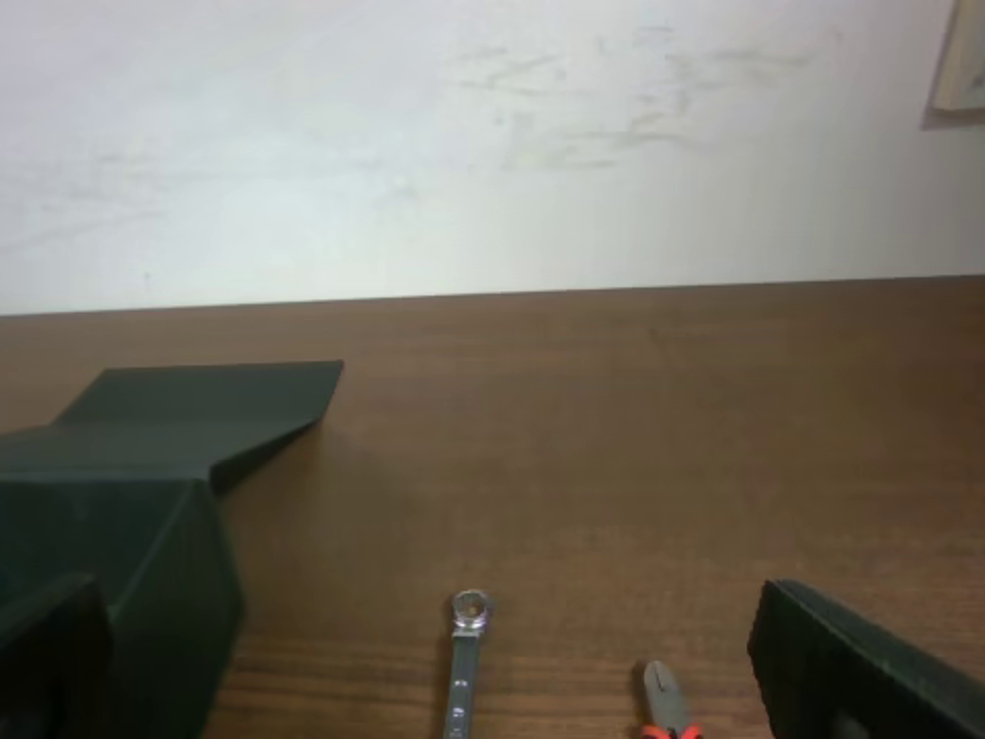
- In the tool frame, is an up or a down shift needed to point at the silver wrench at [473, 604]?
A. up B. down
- B
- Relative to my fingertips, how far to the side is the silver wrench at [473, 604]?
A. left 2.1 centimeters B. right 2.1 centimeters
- B
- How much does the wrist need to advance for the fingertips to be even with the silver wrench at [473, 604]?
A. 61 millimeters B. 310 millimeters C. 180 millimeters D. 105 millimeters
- C
